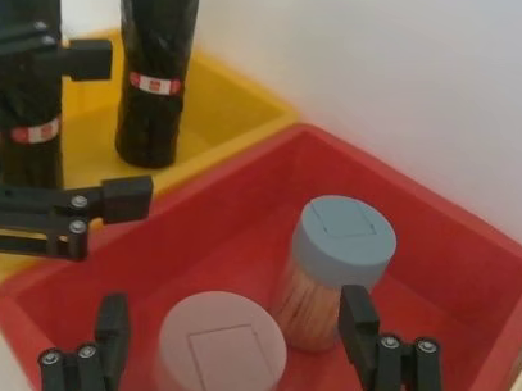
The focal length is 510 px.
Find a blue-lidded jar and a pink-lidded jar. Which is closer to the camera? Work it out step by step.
Blue-lidded jar: pixel (345, 258), depth: about 23.5 cm
Pink-lidded jar: pixel (219, 354), depth: about 18.4 cm
Depths: 18.4 < 23.5
Closer to the camera: pink-lidded jar
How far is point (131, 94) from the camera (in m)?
0.34
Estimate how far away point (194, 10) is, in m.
0.31
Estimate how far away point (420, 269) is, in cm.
32.1
